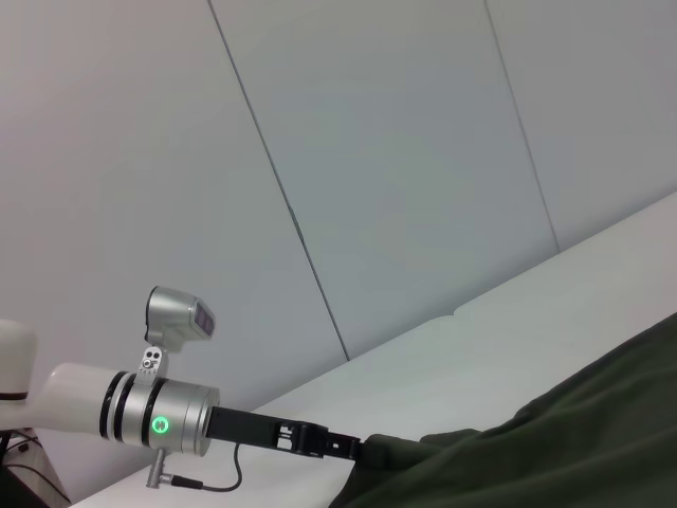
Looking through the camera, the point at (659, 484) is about 435 mm away.
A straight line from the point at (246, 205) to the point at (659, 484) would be 580 mm long.
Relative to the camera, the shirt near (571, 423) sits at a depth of 526 mm.
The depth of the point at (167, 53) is 792 mm.
